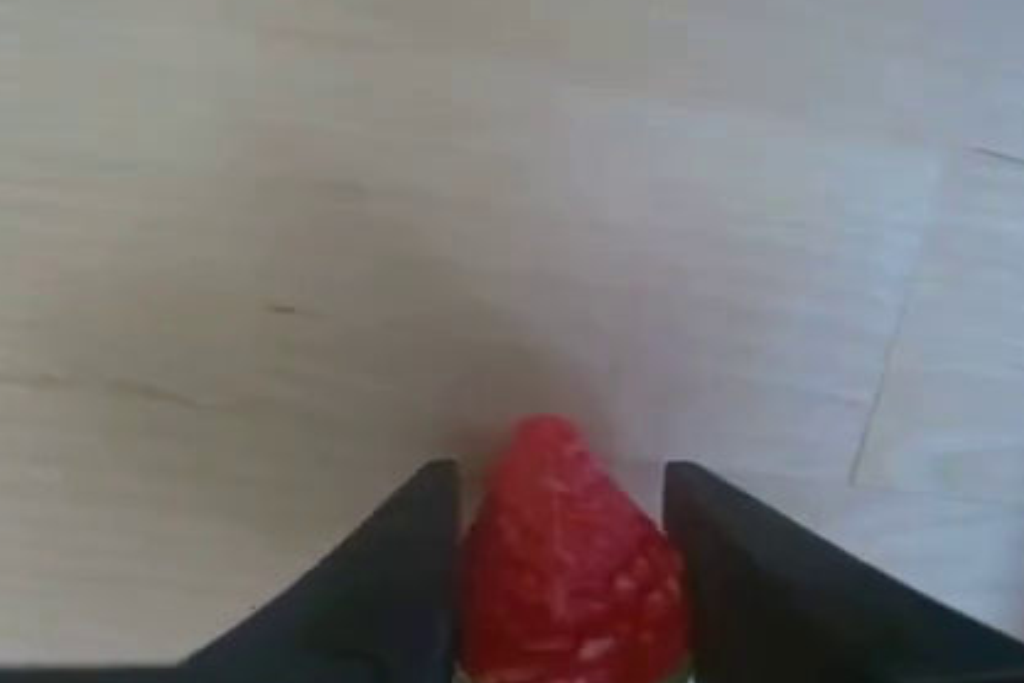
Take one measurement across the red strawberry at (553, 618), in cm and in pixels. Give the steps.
Real span ≈ 2.6 cm
Edge pixels: (459, 616), (685, 621)
Span in pixels = √((685 - 459)² + (621 - 616)²) = 226 px
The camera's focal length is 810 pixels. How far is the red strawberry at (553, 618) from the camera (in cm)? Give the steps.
Depth = focal length × real span / span in pixels = 810 × 2.6 / 226 = 9.3 cm
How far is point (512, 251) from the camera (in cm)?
10.1
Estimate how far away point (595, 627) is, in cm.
8.8
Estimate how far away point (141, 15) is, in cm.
9.2
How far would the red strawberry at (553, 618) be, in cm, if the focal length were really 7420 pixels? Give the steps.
Depth = focal length × real span / span in pixels = 7420 × 2.6 / 226 = 85.4 cm
